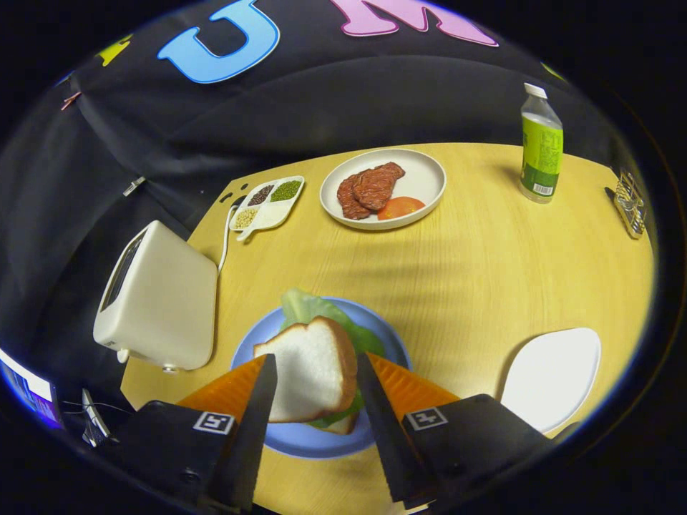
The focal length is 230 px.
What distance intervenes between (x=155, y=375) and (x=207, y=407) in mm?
400

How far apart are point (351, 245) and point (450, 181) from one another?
0.212 metres

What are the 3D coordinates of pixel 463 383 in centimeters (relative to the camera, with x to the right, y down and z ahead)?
(11.5, 13.0, 16.6)

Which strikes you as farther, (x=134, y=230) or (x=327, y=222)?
(x=134, y=230)

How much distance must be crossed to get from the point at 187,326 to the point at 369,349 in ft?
0.778

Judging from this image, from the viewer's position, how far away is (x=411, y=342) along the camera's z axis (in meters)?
0.211

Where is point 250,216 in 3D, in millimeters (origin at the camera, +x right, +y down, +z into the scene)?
(-186, -98, 445)

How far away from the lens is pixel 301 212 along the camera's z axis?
415 mm

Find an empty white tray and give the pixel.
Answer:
(555, 375)

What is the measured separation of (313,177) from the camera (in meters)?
0.489

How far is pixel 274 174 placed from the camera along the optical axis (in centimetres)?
58.4

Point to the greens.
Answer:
(311, 309)

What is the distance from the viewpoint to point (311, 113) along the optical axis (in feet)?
1.497

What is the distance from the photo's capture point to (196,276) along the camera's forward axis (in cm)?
31.8

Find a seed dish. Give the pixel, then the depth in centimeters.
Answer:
(268,204), 44.7 centimeters

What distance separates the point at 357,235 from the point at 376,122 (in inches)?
13.67

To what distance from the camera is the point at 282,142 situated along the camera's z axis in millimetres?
553

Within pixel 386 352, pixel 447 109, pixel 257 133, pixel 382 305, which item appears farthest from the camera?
pixel 257 133

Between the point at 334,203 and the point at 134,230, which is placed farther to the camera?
the point at 134,230

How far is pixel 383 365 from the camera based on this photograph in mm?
123

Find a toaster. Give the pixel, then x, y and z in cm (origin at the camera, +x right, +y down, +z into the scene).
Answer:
(157, 300), at (-23.1, 5.9, 22.2)

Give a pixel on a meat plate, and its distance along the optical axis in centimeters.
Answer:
[423, 175], 35.9 centimeters

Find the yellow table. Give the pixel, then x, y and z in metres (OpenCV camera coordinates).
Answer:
(484, 265), at (0.162, 0.008, 0.236)
